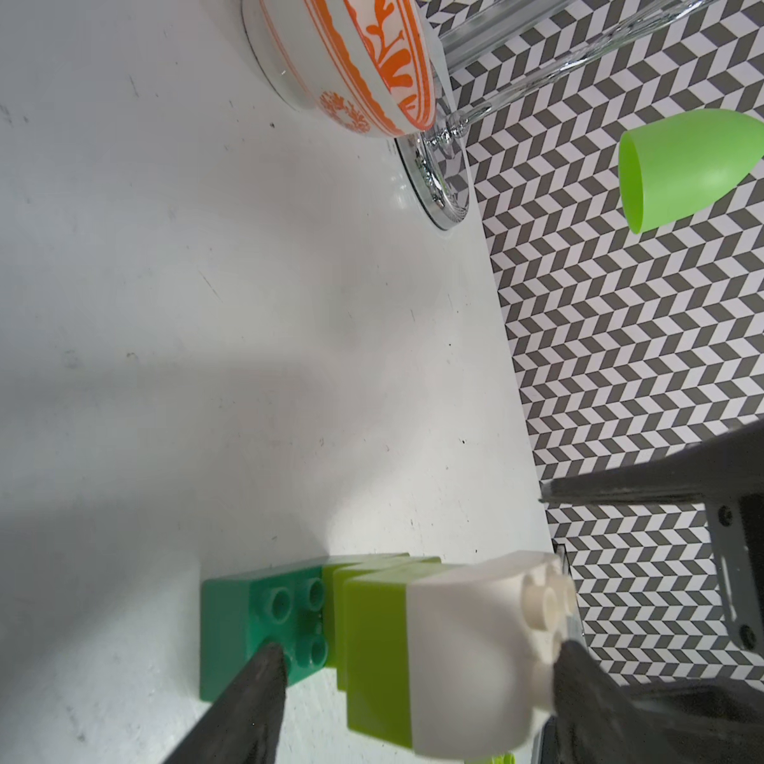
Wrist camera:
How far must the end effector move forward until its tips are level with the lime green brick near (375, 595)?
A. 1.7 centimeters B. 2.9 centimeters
A. 1.7 centimeters
